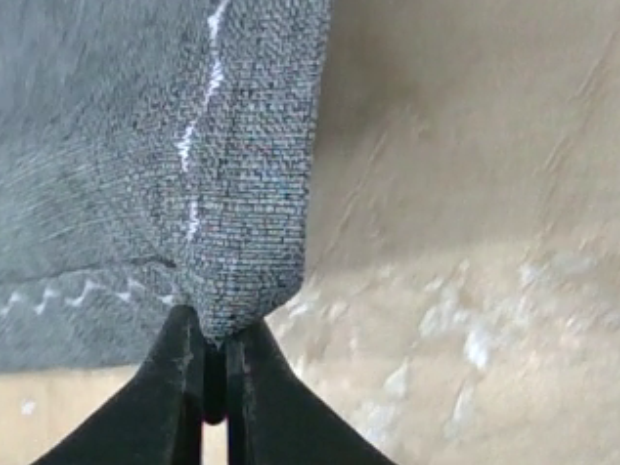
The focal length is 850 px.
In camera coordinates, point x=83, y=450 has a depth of 8.3 centimetres.
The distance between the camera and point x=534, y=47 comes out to 22.1 centimetres.
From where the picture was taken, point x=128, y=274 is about 25.0 centimetres away.
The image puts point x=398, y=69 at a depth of 23.2 centimetres.
